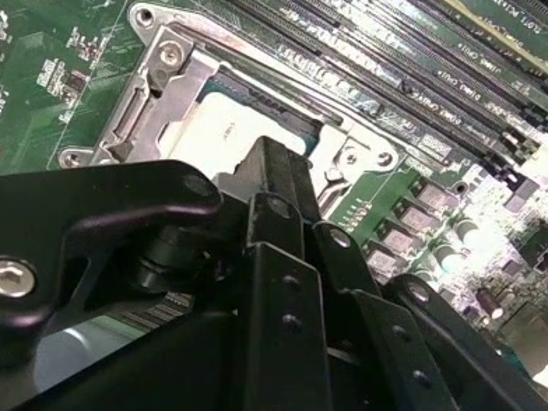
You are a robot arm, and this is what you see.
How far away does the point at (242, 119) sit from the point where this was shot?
18.2 centimetres
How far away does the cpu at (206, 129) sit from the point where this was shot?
18.2 centimetres
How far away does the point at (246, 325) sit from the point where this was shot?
8.1 centimetres
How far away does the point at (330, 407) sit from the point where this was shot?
7.1 centimetres
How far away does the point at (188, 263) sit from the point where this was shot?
10.9 centimetres
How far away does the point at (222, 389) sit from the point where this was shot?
7.4 centimetres
